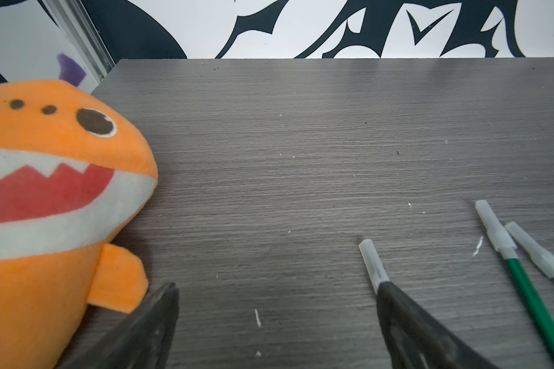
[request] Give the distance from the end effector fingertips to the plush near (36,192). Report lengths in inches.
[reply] 5.2 in
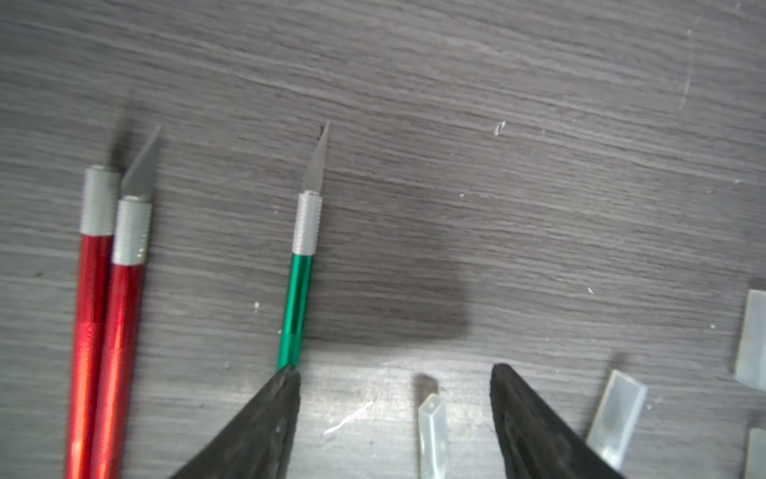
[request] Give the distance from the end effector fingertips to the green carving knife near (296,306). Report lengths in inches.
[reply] 1.7 in
